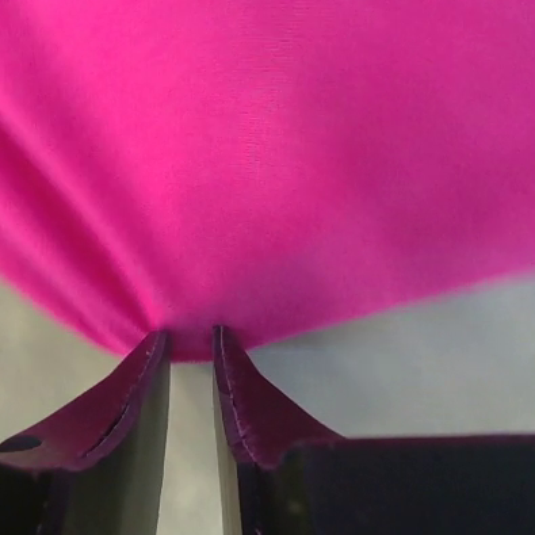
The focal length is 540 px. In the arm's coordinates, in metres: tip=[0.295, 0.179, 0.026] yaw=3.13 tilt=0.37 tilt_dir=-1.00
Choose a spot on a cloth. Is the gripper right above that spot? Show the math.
Cloth: at (276, 138)
Going straight down, the gripper lands at: (189, 339)
Offset right in the picture ≈ 0.021 m
Offset up in the picture ≈ 0.058 m
Picture right, in the arm's axes = (cos(yaw), sin(yaw)) = (cos(3.13), sin(3.13)) = (-1.000, 0.012)
Picture up, in the arm's axes = (-sin(yaw), cos(yaw)) = (-0.012, -1.000)
Move = offset right * picture right + offset up * picture up = 0.021 * (-1.000, 0.012) + 0.058 * (-0.012, -1.000) = (-0.022, -0.058) m
Goal = tip + move = (0.295, 0.179) + (-0.022, -0.058) = (0.273, 0.121) m
Length of the move = sqrt((-0.022)^2 + (-0.058)^2) = 0.062 m
Lined up (within 0.02 m)? 0.062 >= 0.02, so no
